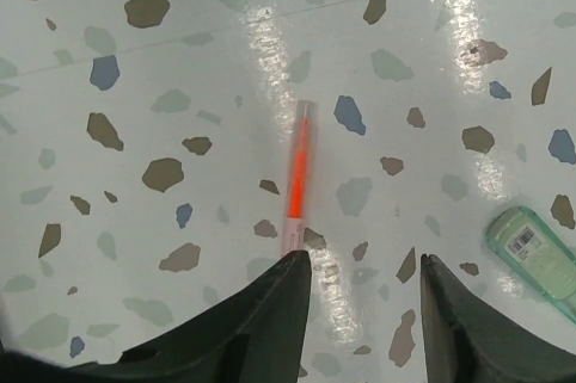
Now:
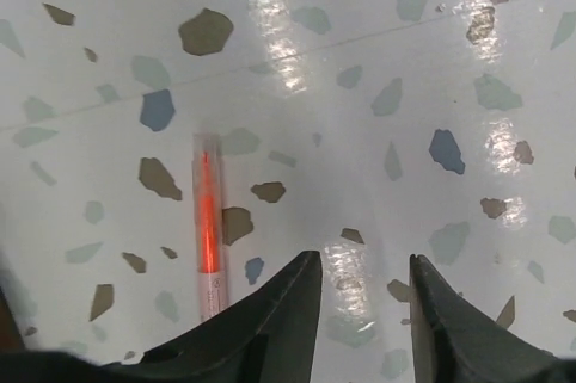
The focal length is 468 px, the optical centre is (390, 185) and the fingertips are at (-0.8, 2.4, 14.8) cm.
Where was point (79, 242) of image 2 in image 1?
[33, 185]
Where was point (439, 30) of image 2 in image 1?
[340, 12]
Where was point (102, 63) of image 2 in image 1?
[59, 32]
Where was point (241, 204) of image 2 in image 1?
[174, 156]
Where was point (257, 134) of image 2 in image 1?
[188, 95]
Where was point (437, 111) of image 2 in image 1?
[341, 80]
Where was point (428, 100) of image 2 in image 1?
[332, 70]
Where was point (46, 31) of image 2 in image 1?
[15, 4]
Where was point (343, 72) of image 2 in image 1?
[261, 44]
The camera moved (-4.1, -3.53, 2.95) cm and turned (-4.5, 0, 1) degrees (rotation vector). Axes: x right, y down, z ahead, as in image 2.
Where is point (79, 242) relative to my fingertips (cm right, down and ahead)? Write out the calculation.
Same point in image 1: (33, 185)
Lens distortion: small
With the camera's turn undone = (33, 185) rotated by (4.5, 0, -1) degrees = (32, 154)
Shift in y = 154 - 242 = -88 px
Pixels from centre = 154 - 185 = -31 px
Depth = (focal length * move down - pixels from centre * move ahead) / shift = (468 * (-3.53) - (-31) * 2.95) / (-88) = (-1652.04 - (-91.45)) / (-88) = -1560.59 / (-88) = 17.7 cm
Right of the camera = (x - centre x) * depth / focal length = (79 - 390) * 17.7 / 468 = -11.8 cm
Down from the camera = (y - centre y) * depth / focal length = (242 - 185) * 17.7 / 468 = 2.2 cm
From the fingertips = (right, down, depth) - fingertips = (-11.8, 2.2, 17.7) - (-0.8, 2.4, 14.8) = (-11.0, -0.2, 2.9) cm
Between the fingers? no
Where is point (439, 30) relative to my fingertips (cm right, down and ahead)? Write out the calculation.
Same point in image 1: (340, 12)
Lens distortion: small
With the camera's turn undone = (340, 12) rotated by (4.5, 0, -1) degrees = (335, -30)
Shift in x = 335 - 439 = -104 px
Pixels from centre = 335 - 390 = -55 px
Depth = (focal length * move right - pixels from centre * move ahead) / shift = (468 * (-4.1) - (-55) * 2.95) / (-104) = (-1918.8 - (-162.25)) / (-104) = -1756.55 / (-104) = 16.9 cm
Right of the camera = (x - centre x) * depth / focal length = (439 - 390) * 16.9 / 468 = 1.8 cm
Down from the camera = (y - centre y) * depth / focal length = (30 - 185) * 16.9 / 468 = -5.6 cm
From the fingertips = (right, down, depth) - fingertips = (1.8, -5.6, 16.9) - (-0.8, 2.4, 14.8) = (2.6, -8.0, 2.1) cm
Between the fingers? no
